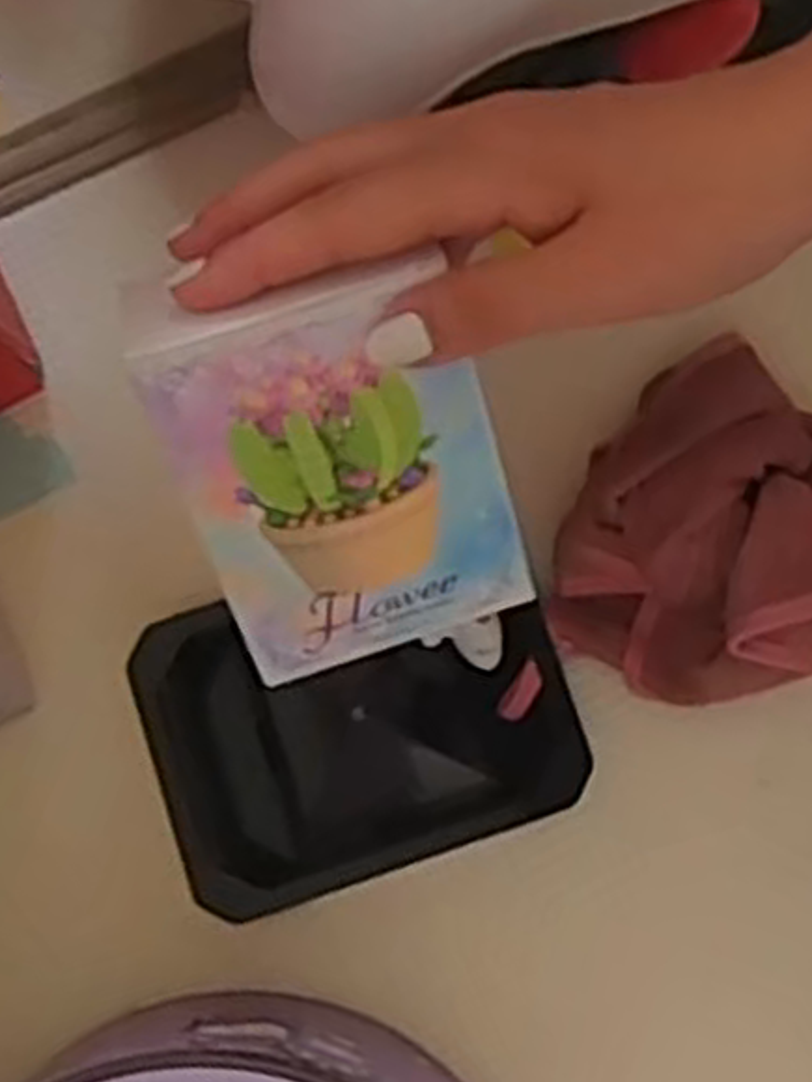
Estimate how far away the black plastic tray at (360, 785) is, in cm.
44.1
